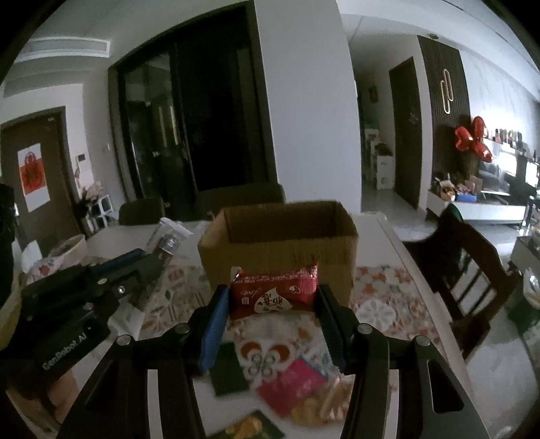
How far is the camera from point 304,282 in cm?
11.1

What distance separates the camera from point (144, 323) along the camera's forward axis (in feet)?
1.096

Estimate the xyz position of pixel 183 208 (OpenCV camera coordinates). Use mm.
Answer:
(-837, -226, 1796)

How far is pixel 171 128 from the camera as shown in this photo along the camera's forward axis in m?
1.446

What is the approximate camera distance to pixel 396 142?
2.677 meters

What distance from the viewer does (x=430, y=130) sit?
162.9 cm

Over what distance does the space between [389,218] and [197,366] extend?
2.606 metres

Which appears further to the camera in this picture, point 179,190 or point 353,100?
point 179,190

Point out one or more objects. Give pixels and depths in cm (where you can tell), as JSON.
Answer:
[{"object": "dark wooden chair", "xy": [487, 253]}, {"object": "red snack packet", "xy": [275, 292], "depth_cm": 10.9}, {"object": "pink packet", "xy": [292, 387], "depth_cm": 20.1}, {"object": "open brown cardboard box", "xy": [270, 250], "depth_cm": 27.5}, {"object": "dark green packet", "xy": [228, 368], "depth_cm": 24.6}]

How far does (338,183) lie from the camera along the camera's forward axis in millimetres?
1374

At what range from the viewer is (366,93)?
10.394ft

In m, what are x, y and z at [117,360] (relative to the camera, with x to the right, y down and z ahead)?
(-0.056, 0.046, 0.048)

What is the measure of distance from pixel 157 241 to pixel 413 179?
3055 millimetres

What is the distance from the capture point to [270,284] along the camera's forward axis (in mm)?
111

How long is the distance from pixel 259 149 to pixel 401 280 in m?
1.354

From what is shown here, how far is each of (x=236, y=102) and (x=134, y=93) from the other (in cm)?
106.5

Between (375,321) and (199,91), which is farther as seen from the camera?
(199,91)

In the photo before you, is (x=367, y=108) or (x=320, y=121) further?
(x=367, y=108)
